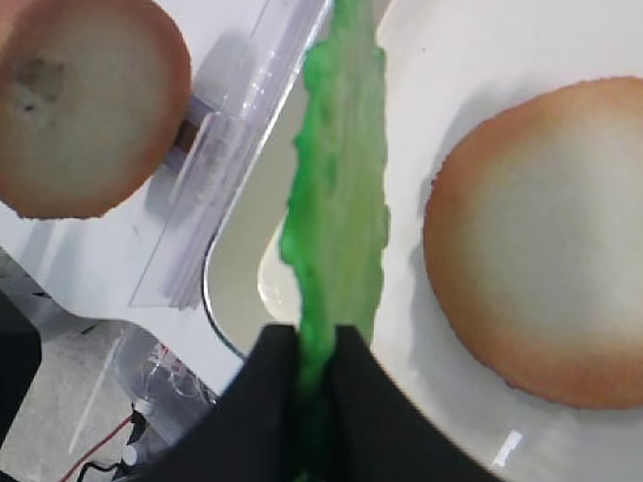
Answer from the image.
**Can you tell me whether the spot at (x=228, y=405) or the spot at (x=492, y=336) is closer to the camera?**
Looking at the spot at (x=228, y=405) and the spot at (x=492, y=336), the camera sits closer to the spot at (x=228, y=405).

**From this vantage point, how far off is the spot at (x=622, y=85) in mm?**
The z-distance from the camera to the spot at (x=622, y=85) is 184 millimeters.

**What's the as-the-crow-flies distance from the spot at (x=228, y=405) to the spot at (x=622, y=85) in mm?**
The actual distance between the spot at (x=228, y=405) and the spot at (x=622, y=85) is close to 153 millimeters.

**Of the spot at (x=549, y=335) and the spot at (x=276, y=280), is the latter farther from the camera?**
yep

